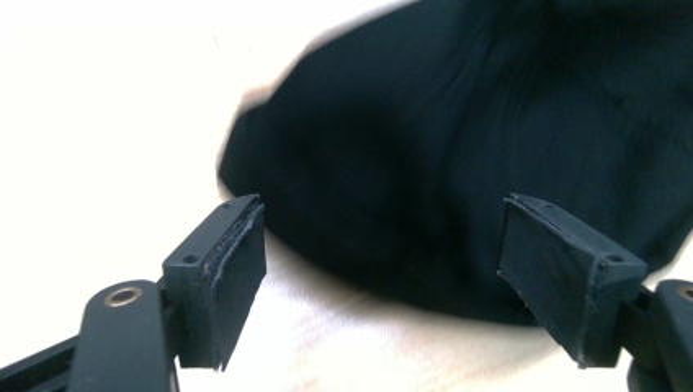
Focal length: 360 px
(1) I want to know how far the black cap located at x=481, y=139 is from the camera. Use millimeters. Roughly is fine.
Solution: In this image, the depth of the black cap located at x=481, y=139 is roughly 208 millimetres.
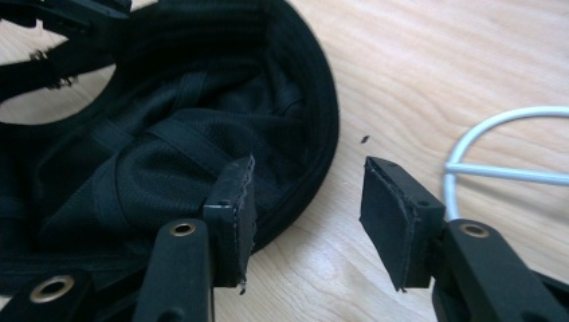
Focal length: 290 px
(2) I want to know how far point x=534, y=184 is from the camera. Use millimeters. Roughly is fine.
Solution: In this image, the depth of point x=534, y=184 is roughly 153 millimetres.
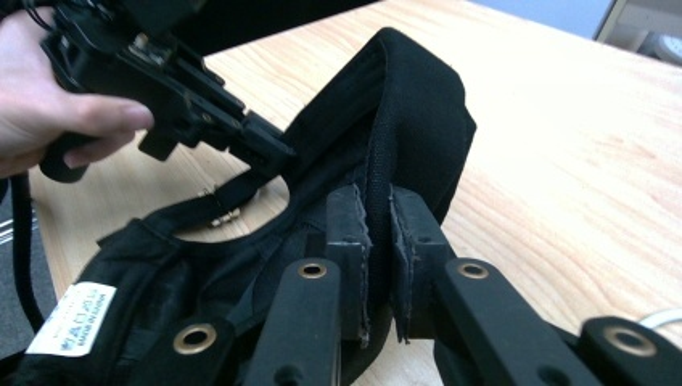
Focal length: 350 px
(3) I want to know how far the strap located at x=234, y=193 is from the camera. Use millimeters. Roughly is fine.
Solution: In this image, the depth of the strap located at x=234, y=193 is roughly 255 millimetres.
